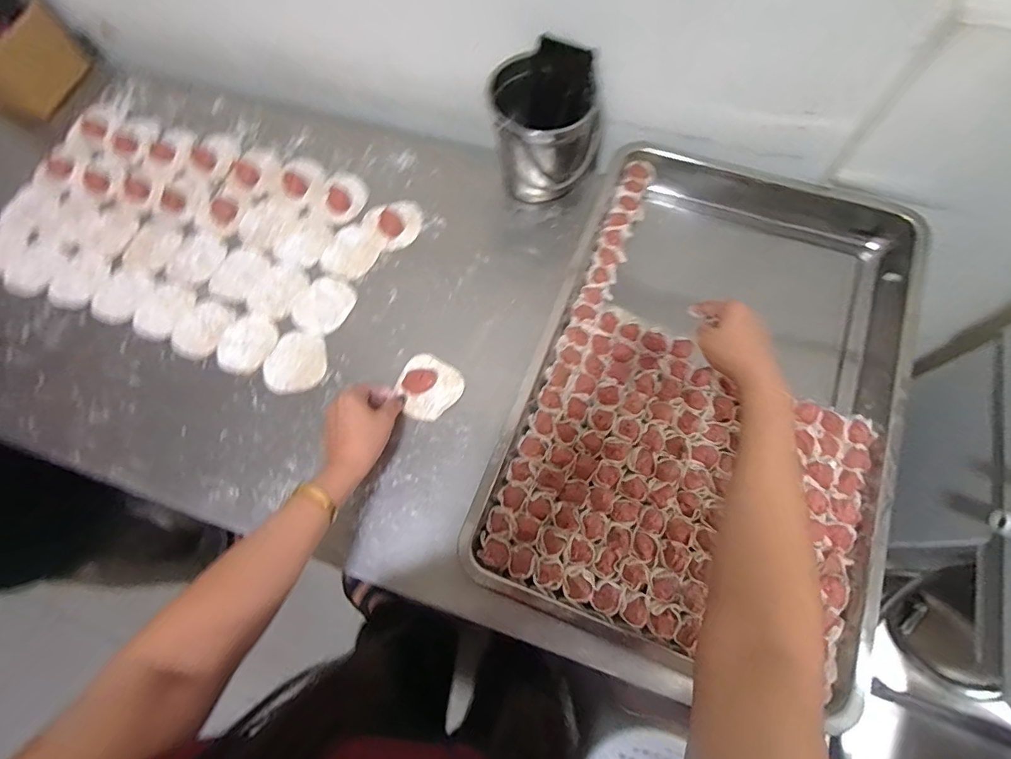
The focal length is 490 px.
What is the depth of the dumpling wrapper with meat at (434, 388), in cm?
59.7
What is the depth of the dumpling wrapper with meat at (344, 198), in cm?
70.8
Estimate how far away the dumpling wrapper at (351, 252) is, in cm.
68.7
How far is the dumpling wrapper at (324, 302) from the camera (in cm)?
64.8
